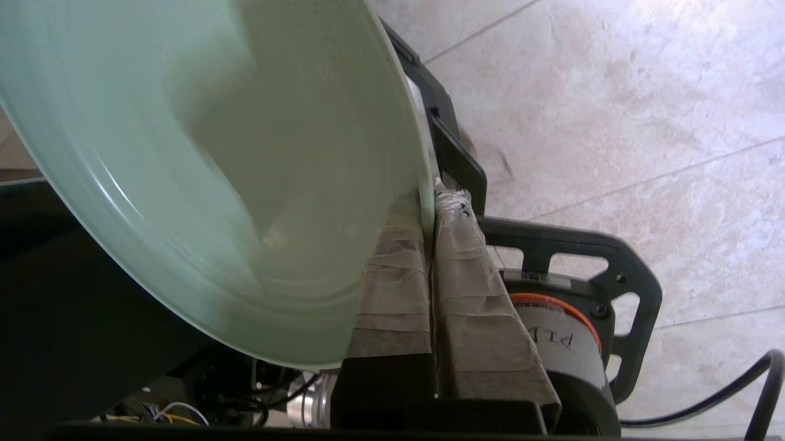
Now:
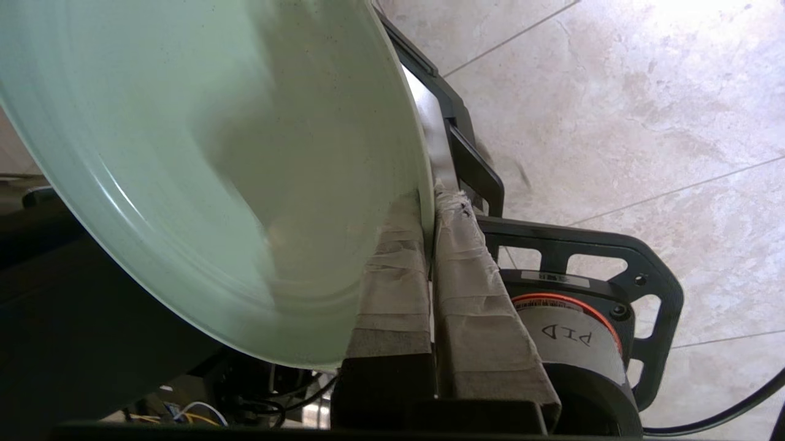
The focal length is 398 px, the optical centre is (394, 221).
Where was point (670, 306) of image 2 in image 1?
[648, 303]
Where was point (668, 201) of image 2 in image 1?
[647, 189]
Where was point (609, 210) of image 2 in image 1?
[590, 197]
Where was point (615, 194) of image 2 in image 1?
[595, 182]
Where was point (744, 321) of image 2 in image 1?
[715, 304]
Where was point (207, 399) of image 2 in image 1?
[187, 399]
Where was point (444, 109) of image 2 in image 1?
[426, 99]
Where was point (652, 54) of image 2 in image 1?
[635, 41]
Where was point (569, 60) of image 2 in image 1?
[552, 47]
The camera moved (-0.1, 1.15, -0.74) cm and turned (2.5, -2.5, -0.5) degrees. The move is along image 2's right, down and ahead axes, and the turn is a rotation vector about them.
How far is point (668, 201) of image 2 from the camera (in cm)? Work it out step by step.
Same point in image 1: (647, 189)
Lens distortion: small
Corrected for the turn = (647, 189) rotated by (-2.5, 2.5, 0.5) degrees = (672, 208)
Parallax in y = 208 - 201 = 7 px, too small to triangulate
Estimated depth ≈ 63.9 cm
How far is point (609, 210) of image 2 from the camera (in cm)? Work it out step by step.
Same point in image 1: (590, 197)
Lens distortion: small
Corrected for the turn = (590, 197) rotated by (-2.5, 2.5, 0.5) degrees = (612, 216)
Parallax in y = 216 - 210 = 6 px, too small to triangulate
Estimated depth ≈ 67.4 cm
